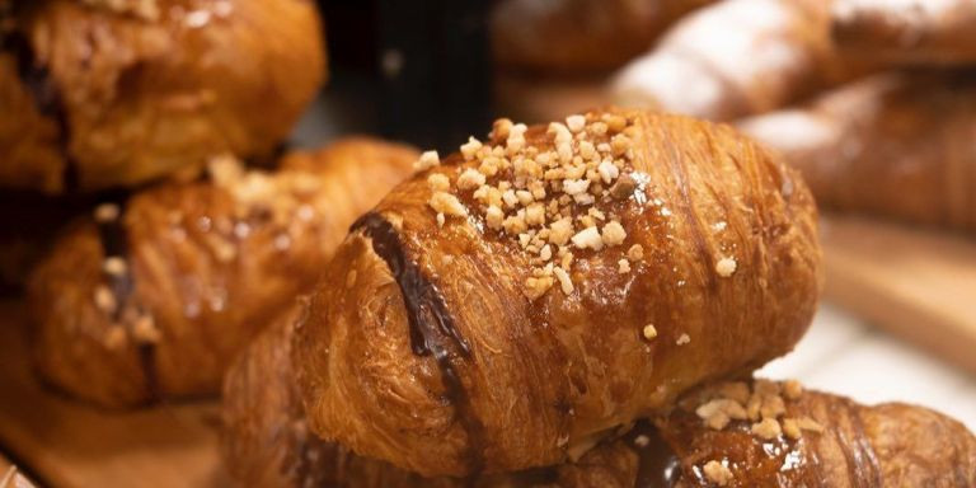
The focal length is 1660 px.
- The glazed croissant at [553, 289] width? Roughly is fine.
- 3 inches.
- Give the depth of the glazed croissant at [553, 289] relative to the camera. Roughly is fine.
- 15 inches.
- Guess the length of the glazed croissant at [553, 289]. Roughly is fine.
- 5 inches.
